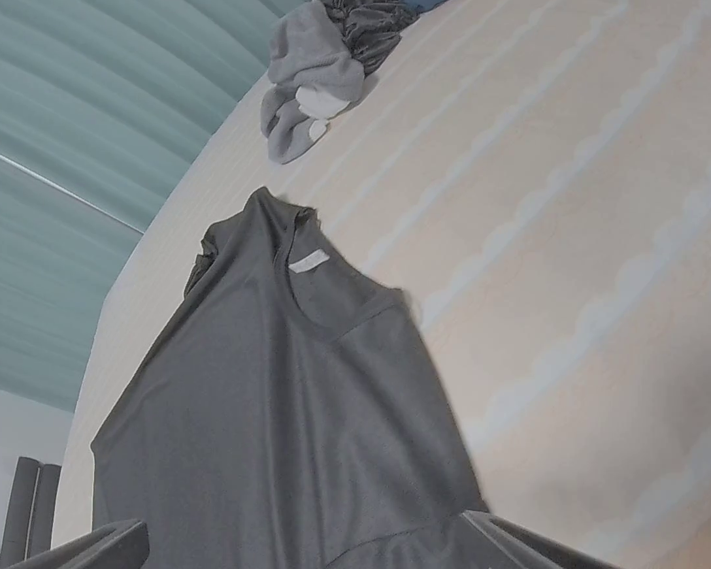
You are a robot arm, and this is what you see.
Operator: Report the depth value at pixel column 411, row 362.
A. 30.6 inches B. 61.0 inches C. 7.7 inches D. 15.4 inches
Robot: C.
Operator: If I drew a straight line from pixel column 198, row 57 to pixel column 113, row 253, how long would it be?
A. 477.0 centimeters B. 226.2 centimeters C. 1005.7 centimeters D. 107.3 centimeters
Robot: D.
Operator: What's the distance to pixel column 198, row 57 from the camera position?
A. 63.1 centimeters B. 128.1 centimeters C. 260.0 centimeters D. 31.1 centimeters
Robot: B.
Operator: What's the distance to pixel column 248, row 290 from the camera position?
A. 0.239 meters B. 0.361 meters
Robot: B.
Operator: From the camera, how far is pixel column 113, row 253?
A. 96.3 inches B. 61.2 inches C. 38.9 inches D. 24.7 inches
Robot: B.
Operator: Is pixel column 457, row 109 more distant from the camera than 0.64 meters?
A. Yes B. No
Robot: B.
